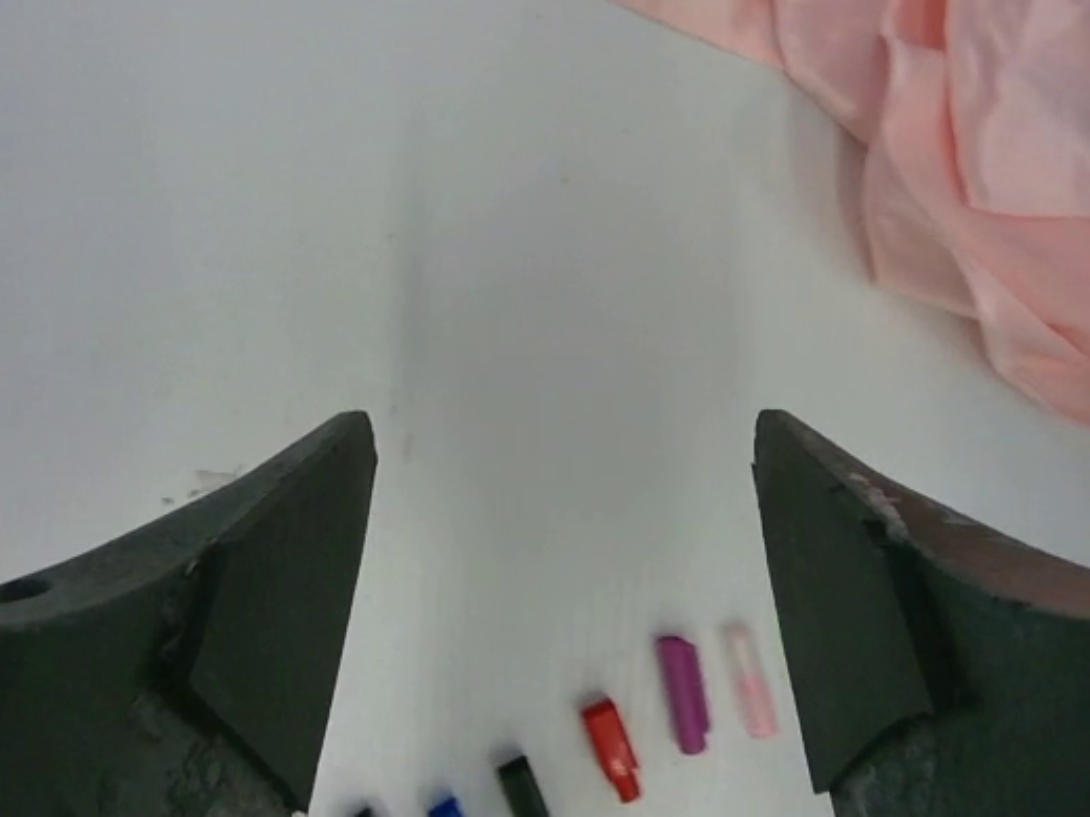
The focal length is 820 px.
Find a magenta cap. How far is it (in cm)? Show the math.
Pixel: (679, 658)
Edges: (674, 636), (698, 753)
Apparent size = sqrt((698 - 674)^2 + (753 - 636)^2) = 119 px
Actual size ≈ 4.3 cm
Depth = focal length * actual size / apparent size = 820 * 4.3 / 119 = 29.6 cm
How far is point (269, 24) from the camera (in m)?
0.31
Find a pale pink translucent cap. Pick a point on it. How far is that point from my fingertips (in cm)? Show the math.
Where the fingertips would meet: pixel (560, 426), depth ≈ 14.9 cm
Pale pink translucent cap: pixel (750, 679), depth ≈ 31.5 cm
Forward = object depth - fingertip depth = 31.5 - 14.9 = 16.6 cm
Right of the fingertips ≈ 7.1 cm
Down from the fingertips ≈ 12.0 cm
Distance = sqrt(forward^2 + right^2 + down^2) = sqrt(16.6^2 + 7.1^2 + 12.0^2) = 21.7 cm
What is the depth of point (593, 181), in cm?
33.0
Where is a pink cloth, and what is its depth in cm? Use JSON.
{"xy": [1044, 120], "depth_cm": 34.1}
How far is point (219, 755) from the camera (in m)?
0.08
